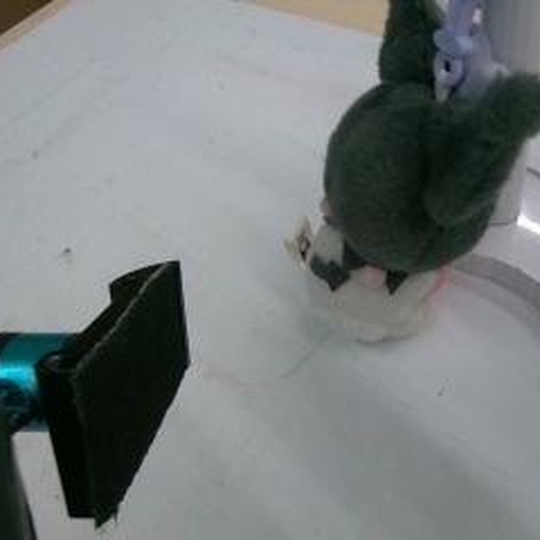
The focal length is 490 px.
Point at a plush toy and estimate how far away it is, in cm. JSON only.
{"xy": [430, 136], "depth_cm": 13.1}
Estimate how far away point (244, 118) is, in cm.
32.2
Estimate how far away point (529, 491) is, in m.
0.167
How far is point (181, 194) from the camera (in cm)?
29.3
